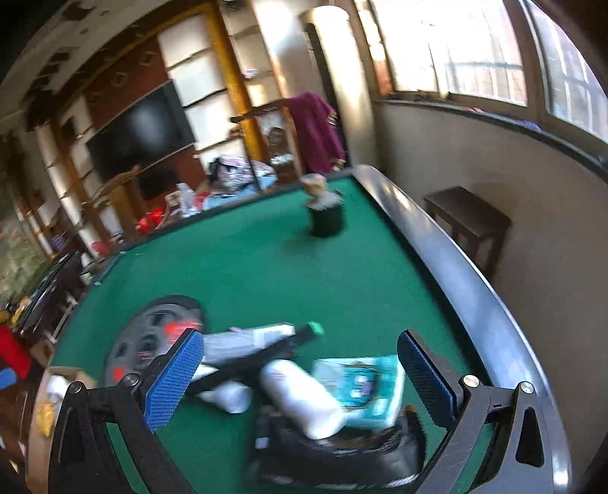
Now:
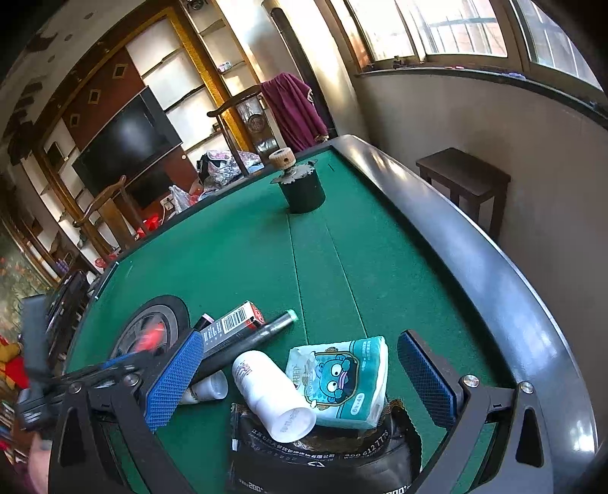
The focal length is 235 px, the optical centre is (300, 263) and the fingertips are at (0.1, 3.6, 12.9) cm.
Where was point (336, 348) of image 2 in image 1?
[362, 362]
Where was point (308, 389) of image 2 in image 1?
[335, 395]
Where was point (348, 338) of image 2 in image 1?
[368, 354]
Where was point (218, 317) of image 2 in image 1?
[247, 327]
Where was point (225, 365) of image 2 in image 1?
[251, 370]
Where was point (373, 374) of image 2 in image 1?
[392, 384]
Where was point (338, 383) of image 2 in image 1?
[363, 390]
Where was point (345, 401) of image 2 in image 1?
[368, 405]
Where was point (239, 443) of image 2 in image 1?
[269, 441]
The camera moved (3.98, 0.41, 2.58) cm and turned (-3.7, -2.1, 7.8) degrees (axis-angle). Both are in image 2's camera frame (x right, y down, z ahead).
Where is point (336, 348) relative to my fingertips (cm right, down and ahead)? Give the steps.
In image 1: (362, 362)
Lens distortion: too large to triangulate
Depth by eye ≈ 14.2 cm
Right of the camera ≈ 2.3 cm
Down from the camera ≈ 5.5 cm
Offset = (right, down, depth) − fingertips = (2.3, 5.5, 14.2) − (0.1, 3.6, 12.9) = (2.2, 1.9, 1.3) cm
Would the fingertips close on that exact spot? no
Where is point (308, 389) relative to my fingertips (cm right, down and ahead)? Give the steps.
In image 1: (335, 395)
Lens distortion: too large to triangulate
Depth by eye ≈ 13.7 cm
Right of the camera ≈ 0.6 cm
Down from the camera ≈ 8.2 cm
Offset = (right, down, depth) − fingertips = (0.6, 8.2, 13.7) − (0.1, 3.6, 12.9) = (0.5, 4.6, 0.8) cm
Would the fingertips close on that exact spot? no
